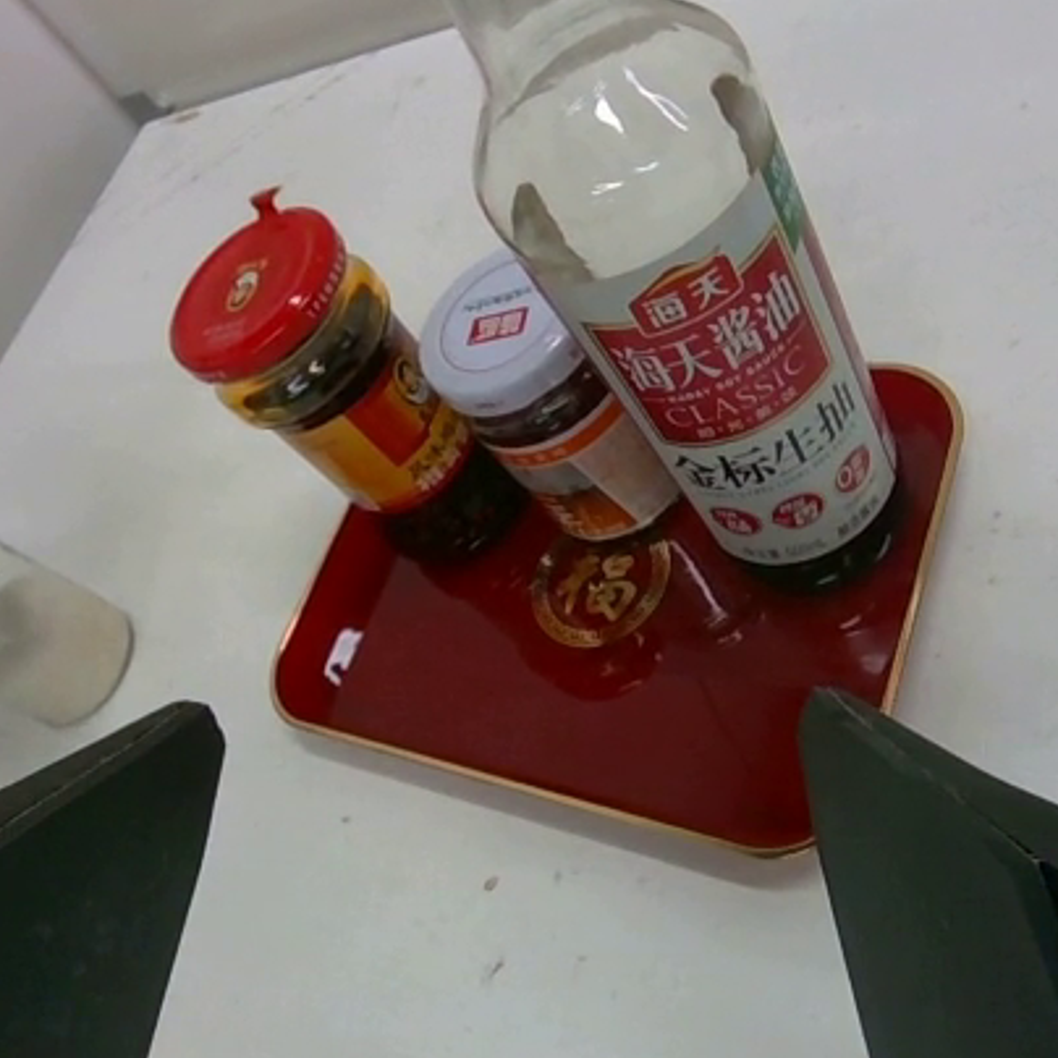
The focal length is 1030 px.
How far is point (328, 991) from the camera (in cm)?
35.2
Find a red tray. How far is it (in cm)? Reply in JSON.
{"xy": [661, 726], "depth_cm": 33.6}
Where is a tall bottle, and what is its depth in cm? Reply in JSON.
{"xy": [632, 171], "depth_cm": 20.4}
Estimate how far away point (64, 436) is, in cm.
62.4
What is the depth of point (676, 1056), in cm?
28.8
